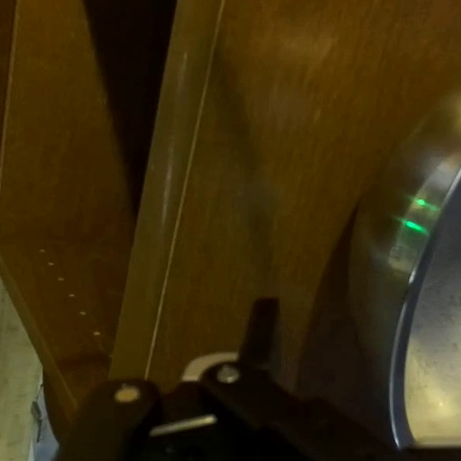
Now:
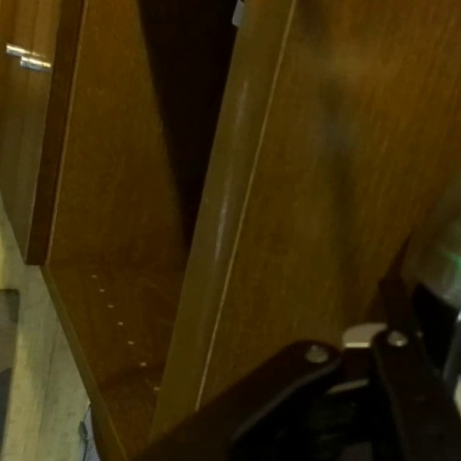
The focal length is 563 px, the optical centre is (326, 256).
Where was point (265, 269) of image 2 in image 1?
[209, 229]
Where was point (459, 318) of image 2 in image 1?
moved
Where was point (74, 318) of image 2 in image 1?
[24, 291]
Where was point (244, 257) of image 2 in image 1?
[189, 218]
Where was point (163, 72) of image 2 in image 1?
[105, 43]
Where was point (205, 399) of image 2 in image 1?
[157, 351]
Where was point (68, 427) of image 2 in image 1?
[20, 408]
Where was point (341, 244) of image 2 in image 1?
[280, 206]
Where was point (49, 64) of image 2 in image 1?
out of view
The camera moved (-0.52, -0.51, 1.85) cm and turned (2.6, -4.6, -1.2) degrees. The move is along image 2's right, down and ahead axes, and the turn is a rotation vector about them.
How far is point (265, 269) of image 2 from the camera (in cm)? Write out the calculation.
Match in image 1: (209, 229)
Lens distortion: small
Without the rotation = (209, 229) rotated by (-2.6, 4.6, 1.2) degrees = (256, 253)
Disparity in y = 253 - 269 = -16 px
Pixels from centre = 253 - 256 = -3 px
Depth = (focal length * move down - pixels from centre * move ahead) / disparity = (563 * (-0.51) - (-3) * 1.85) / (-16) = (-287.13 - (-5.55)) / (-16) = -281.58 / (-16) = 17.6 cm
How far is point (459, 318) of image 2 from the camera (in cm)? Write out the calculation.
Match in image 1: it moved, so can't triangulate
Estimated depth: about 13.9 cm
